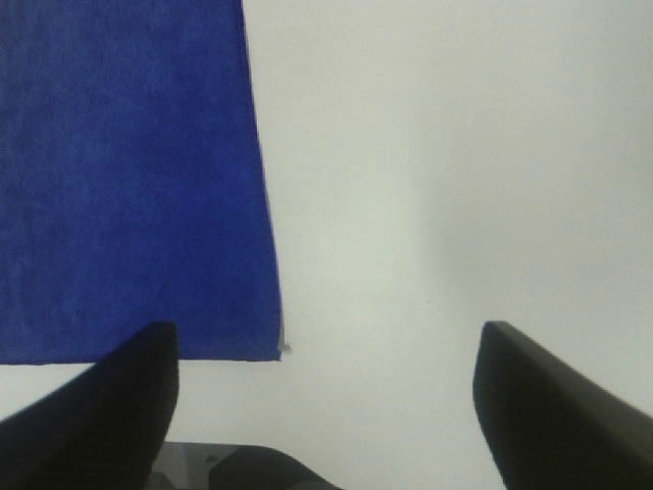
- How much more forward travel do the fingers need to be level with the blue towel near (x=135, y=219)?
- 0.210m
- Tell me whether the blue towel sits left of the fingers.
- Yes
